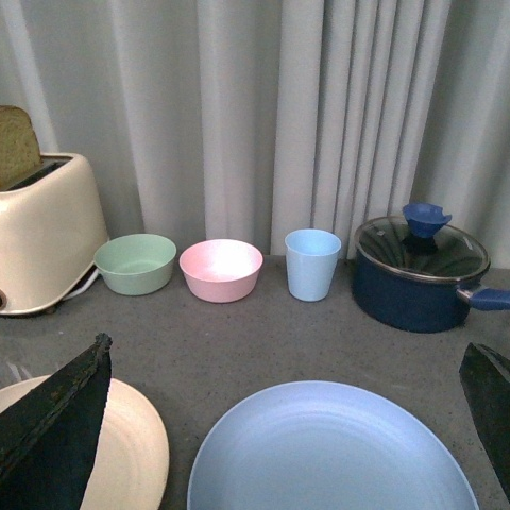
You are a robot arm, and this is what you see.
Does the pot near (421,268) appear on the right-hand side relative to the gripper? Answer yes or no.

yes

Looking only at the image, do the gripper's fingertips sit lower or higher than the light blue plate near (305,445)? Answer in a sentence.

In the image, the gripper's fingertips appear higher than the light blue plate near (305,445).

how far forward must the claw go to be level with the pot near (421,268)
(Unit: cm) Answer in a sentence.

Along where the gripper points, the separation between its tips and the pot near (421,268) is 35.4 cm.

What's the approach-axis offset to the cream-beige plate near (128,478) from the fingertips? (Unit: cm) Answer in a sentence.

In the pointing direction, the distance still to close between the jaws and the cream-beige plate near (128,478) is 13.7 cm.

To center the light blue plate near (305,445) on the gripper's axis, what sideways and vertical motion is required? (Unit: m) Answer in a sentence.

To line the gripper up with the light blue plate near (305,445) in its own frame, it should move 0.044 m to the right and 0.271 m down.

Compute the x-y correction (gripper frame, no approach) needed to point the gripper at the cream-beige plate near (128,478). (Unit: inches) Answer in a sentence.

The alignment correction needed for the cream-beige plate near (128,478) in the tool frame is 4.3 in to the left and 10.4 in down.

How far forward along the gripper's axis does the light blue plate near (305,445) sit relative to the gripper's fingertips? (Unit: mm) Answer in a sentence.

Measured along the approach axis, the fingertips are short of the light blue plate near (305,445) by 174 mm.

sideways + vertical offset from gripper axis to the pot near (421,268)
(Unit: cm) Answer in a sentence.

In the gripper frame, pointing the fingers straight at the pot near (421,268) calls for a shift of 19.6 cm to the right and 18.9 cm down.

